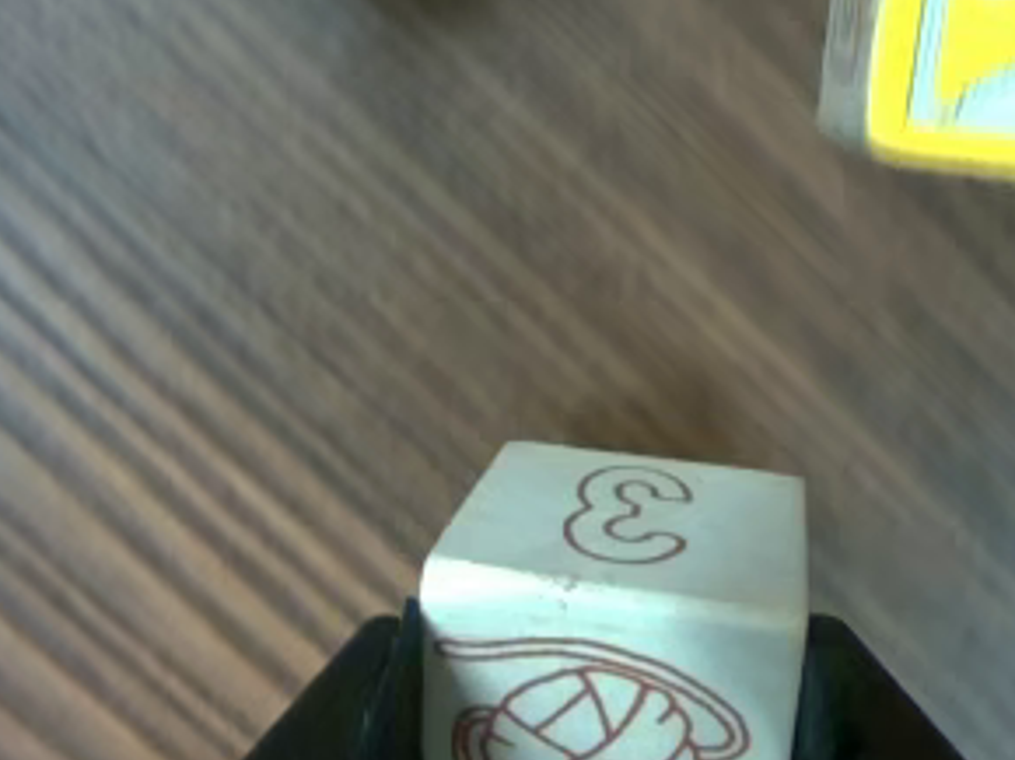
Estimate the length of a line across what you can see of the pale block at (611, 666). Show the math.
Real span ~ 2.8 cm
Edges: (427, 663), (798, 671)
Apparent span = sqrt((798 - 427)**2 + (671 - 663)**2) = 371 px
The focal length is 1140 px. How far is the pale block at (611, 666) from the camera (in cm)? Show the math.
Depth = focal length * real span / apparent span = 1140 * 2.8 / 371 = 8.6 cm
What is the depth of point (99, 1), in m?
0.119
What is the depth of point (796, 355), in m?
0.121
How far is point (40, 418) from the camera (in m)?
0.128
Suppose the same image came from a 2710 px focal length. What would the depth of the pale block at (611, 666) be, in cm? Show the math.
Depth = focal length * real span / apparent span = 2710 * 2.8 / 371 = 20.5 cm
